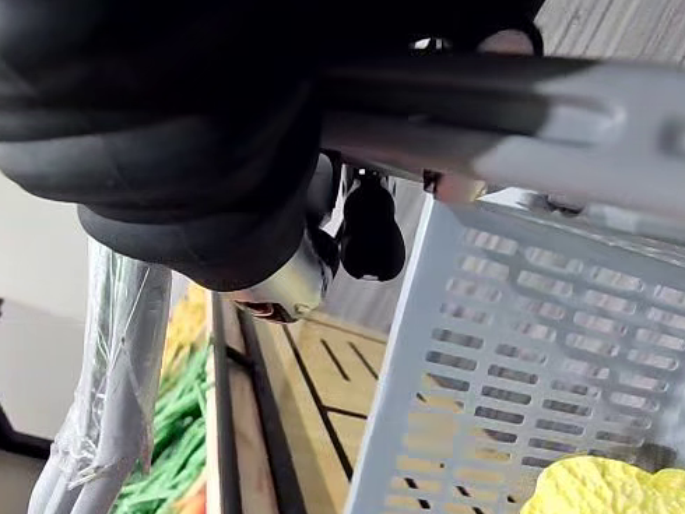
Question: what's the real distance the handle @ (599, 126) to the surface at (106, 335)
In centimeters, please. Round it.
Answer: roughly 9 centimeters

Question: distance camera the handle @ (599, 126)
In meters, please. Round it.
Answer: roughly 0.05 meters

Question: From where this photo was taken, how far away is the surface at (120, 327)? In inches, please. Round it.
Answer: roughly 3 inches

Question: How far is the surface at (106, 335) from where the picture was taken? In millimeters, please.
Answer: roughly 82 millimeters

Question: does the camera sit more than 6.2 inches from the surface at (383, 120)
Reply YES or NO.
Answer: NO

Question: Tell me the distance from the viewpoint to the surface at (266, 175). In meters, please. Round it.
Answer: roughly 0.06 meters

